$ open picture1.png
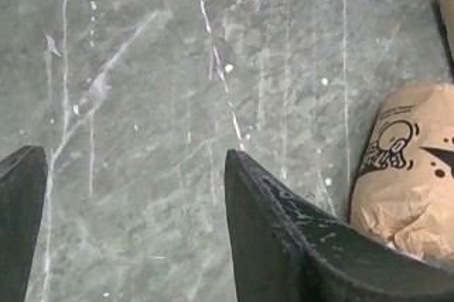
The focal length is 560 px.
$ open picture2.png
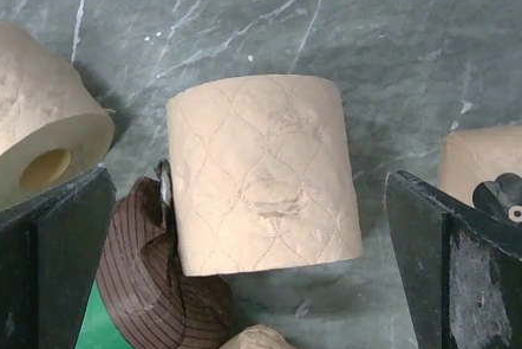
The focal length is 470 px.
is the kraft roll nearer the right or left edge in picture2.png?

left

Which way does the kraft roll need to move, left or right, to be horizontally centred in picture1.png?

left

